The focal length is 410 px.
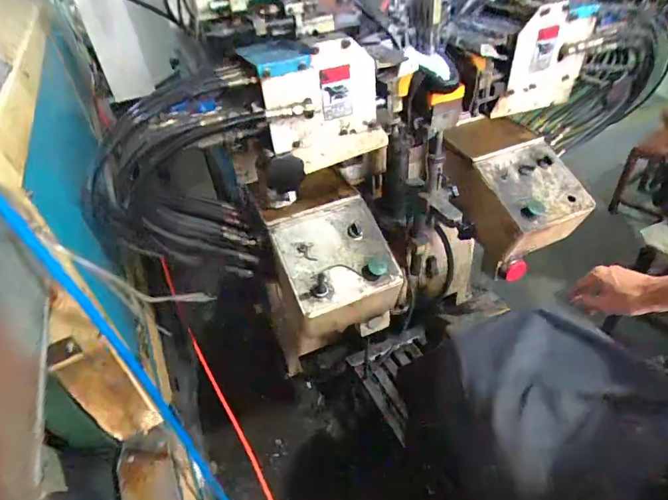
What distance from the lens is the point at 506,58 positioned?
859mm

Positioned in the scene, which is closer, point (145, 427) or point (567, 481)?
point (567, 481)

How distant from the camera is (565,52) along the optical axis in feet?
2.906

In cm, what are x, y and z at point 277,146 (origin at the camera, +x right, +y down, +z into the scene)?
(-9.8, -18.0, 71.2)

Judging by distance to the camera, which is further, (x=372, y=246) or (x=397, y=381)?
(x=397, y=381)

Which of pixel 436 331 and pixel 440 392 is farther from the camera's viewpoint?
pixel 436 331

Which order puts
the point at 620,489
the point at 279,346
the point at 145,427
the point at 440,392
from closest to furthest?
the point at 620,489
the point at 145,427
the point at 440,392
the point at 279,346

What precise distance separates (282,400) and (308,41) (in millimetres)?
1207

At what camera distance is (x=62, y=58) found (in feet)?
4.752

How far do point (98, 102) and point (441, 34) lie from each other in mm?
1717

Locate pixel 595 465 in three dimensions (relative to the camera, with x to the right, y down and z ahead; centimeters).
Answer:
(32.5, 26.8, 51.2)

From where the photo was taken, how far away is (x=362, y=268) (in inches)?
33.72

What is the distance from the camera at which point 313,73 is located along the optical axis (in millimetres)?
675

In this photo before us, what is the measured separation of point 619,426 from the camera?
516 millimetres

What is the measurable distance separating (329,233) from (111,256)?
49.8cm

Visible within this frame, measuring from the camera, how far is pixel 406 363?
1.289m

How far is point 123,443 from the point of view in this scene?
657 millimetres

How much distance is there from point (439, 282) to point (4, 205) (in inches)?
52.56

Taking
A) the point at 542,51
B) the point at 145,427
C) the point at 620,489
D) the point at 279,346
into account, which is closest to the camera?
the point at 620,489

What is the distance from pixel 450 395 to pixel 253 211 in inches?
31.96

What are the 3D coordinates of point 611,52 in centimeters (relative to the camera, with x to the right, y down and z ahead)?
(70.1, -50.0, 103.6)

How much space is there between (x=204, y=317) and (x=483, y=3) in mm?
1106

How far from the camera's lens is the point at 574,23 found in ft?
2.807
